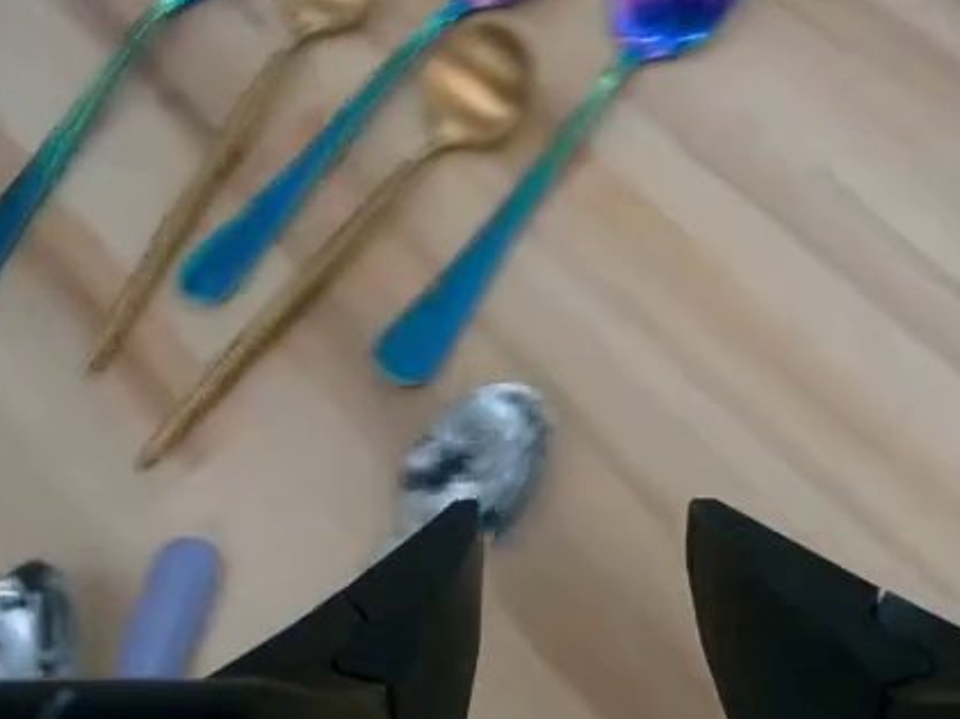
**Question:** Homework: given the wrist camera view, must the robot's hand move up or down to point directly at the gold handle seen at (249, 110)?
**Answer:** Needs to go up.

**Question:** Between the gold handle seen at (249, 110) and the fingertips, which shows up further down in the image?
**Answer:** The fingertips are further down in the image.

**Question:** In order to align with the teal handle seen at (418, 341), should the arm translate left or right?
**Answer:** Left, as far as I can tell.

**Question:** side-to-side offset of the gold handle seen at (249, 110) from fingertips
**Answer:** 10.7 centimeters to the left, more or less.

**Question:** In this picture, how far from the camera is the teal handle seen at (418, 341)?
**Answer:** Roughly 22.6 centimeters from the viewpoint.

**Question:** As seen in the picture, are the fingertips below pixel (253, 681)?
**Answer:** No.

